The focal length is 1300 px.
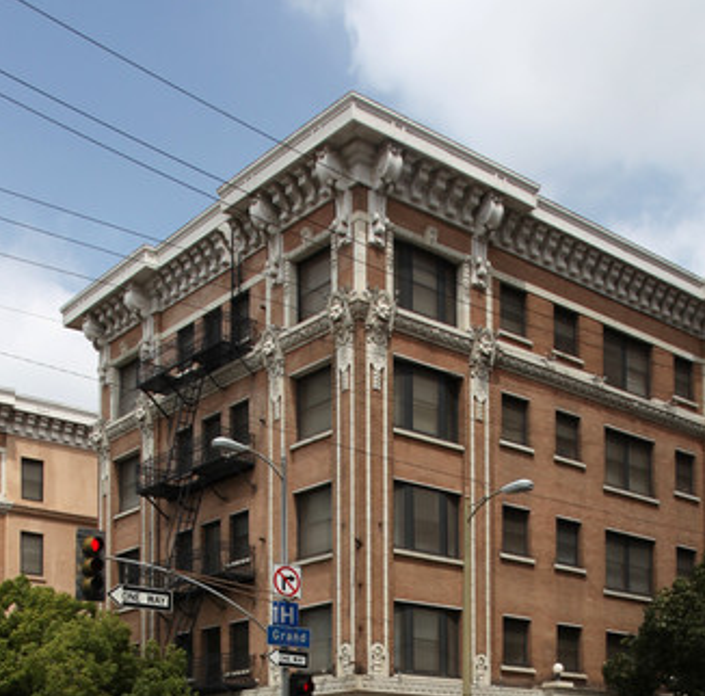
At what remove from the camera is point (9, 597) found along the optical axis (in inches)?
1550

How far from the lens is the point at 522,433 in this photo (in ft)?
123

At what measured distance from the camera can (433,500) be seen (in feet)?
113

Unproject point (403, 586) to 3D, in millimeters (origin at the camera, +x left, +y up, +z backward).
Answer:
(-1311, -6179, -33111)

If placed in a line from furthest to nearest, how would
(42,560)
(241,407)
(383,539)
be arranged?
(42,560) → (241,407) → (383,539)

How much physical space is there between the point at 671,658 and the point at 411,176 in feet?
50.3

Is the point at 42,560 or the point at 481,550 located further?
the point at 42,560

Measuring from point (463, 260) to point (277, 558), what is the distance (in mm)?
9843

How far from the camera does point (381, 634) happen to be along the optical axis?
3206cm

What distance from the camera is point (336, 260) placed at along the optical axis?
34.9 meters

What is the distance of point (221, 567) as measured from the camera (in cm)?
3745

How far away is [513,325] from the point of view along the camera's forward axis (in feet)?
125

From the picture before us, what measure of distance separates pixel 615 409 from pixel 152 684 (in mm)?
16528

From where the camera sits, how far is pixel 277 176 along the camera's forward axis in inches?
1442

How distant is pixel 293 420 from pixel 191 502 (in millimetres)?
5738

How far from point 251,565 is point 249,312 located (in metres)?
7.55

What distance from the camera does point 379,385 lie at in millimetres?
33729

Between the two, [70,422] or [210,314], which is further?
[70,422]

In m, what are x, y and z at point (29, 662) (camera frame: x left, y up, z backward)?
(9.05, -8.80, -35.96)

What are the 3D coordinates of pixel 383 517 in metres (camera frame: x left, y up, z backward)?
(-0.80, -4.34, -32.88)

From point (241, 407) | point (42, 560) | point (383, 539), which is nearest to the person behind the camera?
point (383, 539)

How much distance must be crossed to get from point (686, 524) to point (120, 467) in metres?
19.3

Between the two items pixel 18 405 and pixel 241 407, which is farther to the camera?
pixel 18 405
